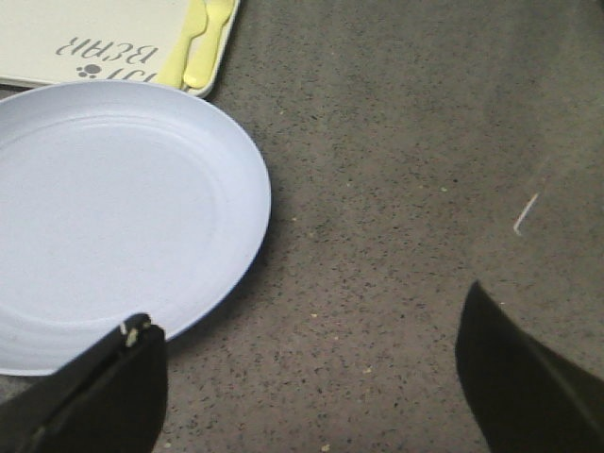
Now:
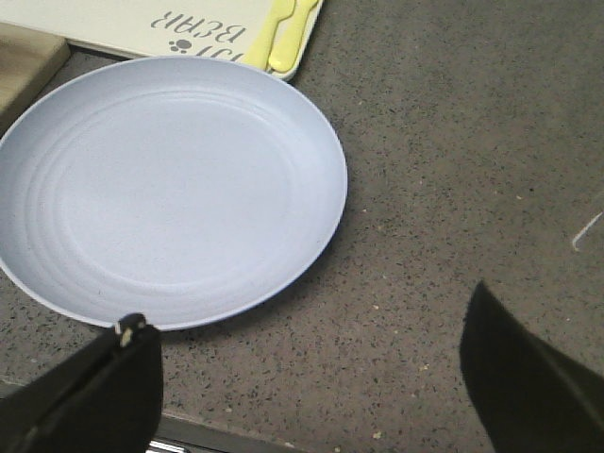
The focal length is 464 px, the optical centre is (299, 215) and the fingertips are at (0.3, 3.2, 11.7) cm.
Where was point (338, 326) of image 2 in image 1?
[277, 340]
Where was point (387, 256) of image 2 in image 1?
[321, 262]
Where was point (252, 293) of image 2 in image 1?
[182, 318]
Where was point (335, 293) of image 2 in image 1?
[271, 306]
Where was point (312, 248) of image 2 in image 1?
[241, 264]
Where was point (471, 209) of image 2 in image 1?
[399, 205]
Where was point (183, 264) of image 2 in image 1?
[106, 297]
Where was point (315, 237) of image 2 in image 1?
[243, 252]
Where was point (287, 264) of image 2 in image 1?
[217, 283]
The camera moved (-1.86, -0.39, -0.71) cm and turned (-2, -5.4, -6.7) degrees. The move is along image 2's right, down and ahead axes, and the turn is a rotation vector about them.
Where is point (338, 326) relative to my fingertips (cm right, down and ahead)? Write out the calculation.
In image 1: (277, 340)
Lens distortion: small
Without the rotation = (277, 340) rotated by (2, 5.4, 6.7) degrees = (307, 322)
Parallax in x = 307 - 338 = -31 px
Pixels from centre = 307 - 299 = 8 px
Depth = (focal length × move right - pixels from centre × move ahead) / parallax = (464 × (-1.86) - 8 × (-0.71)) / (-31) = (-863.04 - (-5.68)) / (-31) = -857.36 / (-31) = 27.7 cm
Right of the camera = (x - centre x) × depth / focal length = (338 - 299) × 27.7 / 464 = 2.3 cm
Down from the camera = (y - centre y) × depth / focal length = (326 - 215) × 27.7 / 464 = 6.6 cm
From the fingertips = (right, down, depth) - fingertips = (2.3, 6.6, 27.7) - (0.3, 3.2, 11.7) = (2.0, 3.4, 16.0) cm
Would the fingertips close on that exact spot? no
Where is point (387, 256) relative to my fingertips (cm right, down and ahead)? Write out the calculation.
In image 1: (321, 262)
Lens distortion: small
Without the rotation = (321, 262) rotated by (2, 5.4, 6.7) degrees = (360, 251)
Parallax in x = 360 - 387 = -27 px
Pixels from centre = 360 - 299 = 61 px
Depth = (focal length × move right - pixels from centre × move ahead) / parallax = (464 × (-1.86) - 61 × (-0.71)) / (-27) = (-863.04 - (-43.31)) / (-27) = -819.73 / (-27) = 30.4 cm
Right of the camera = (x - centre x) × depth / focal length = (387 - 299) × 30.4 / 464 = 5.8 cm
Down from the camera = (y - centre y) × depth / focal length = (256 - 215) × 30.4 / 464 = 2.7 cm
From the fingertips = (right, down, depth) - fingertips = (5.8, 2.7, 30.4) - (0.3, 3.2, 11.7) = (5.5, -0.5, 18.7) cm
Would the fingertips close on that exact spot? no
